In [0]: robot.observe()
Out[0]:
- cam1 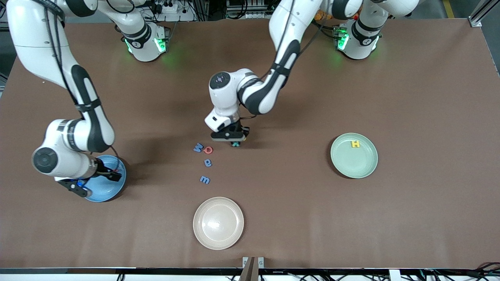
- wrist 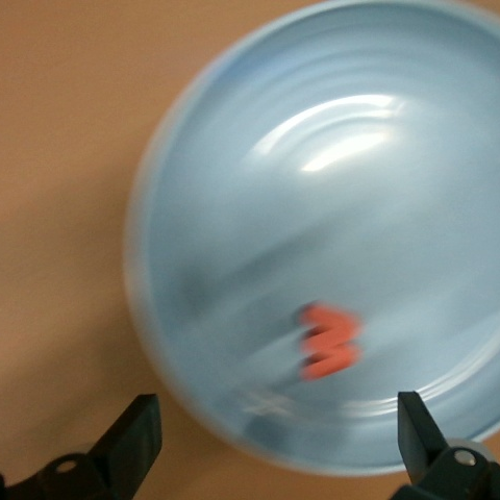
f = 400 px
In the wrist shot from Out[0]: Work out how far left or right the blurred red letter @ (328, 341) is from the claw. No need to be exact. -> 2 cm to the right
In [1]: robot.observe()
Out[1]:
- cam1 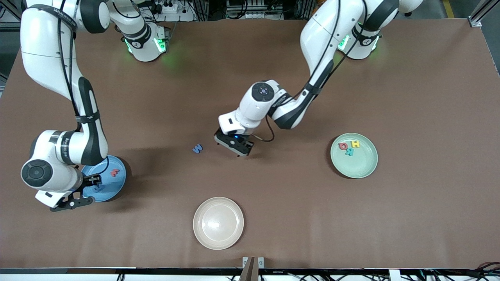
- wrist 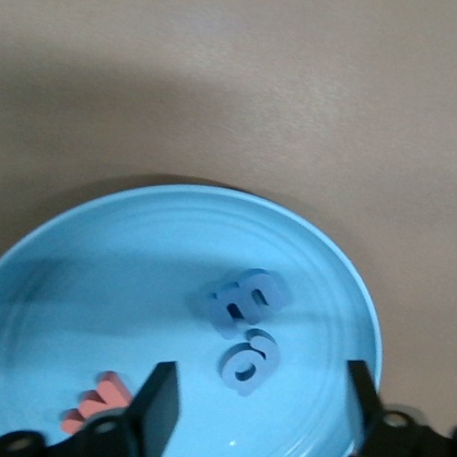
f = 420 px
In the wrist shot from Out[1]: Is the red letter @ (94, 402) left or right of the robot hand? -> Left
